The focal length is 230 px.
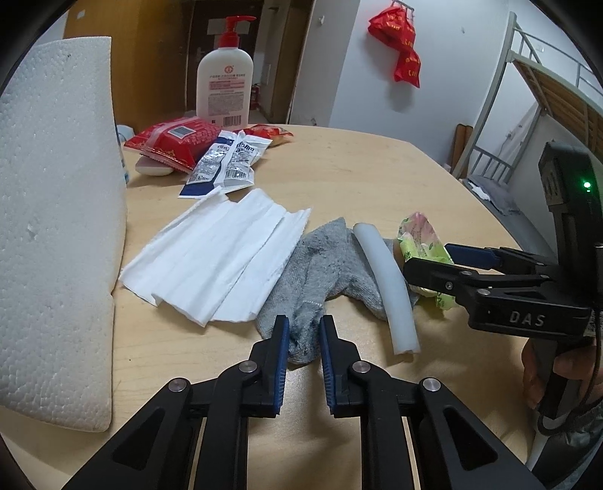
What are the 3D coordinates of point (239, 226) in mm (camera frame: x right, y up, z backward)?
(-46, 26, -163)

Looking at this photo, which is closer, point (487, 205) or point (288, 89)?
point (487, 205)

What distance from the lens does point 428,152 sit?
5.864 ft

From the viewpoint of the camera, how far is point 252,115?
279.8cm

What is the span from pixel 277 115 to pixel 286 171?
2.811 m

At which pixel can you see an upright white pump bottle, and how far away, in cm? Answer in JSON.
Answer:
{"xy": [225, 84], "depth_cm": 23.5}

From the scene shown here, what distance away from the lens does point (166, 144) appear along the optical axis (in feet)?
0.605

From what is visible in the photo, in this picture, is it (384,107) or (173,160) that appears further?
(384,107)

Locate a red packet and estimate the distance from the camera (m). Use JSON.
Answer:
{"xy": [173, 137], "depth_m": 0.187}

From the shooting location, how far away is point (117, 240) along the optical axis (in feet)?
0.429

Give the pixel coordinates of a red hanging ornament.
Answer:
(403, 56)

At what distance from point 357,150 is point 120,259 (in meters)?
0.367

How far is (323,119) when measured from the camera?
142.2cm

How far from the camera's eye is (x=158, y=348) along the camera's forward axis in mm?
109

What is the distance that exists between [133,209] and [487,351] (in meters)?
0.350

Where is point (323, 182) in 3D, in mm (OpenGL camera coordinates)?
(24, 92, -255)

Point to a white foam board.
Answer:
(52, 226)

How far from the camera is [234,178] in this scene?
20.4cm

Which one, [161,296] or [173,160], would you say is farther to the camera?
[173,160]

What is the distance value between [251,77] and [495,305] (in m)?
0.374

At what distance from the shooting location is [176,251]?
0.151m
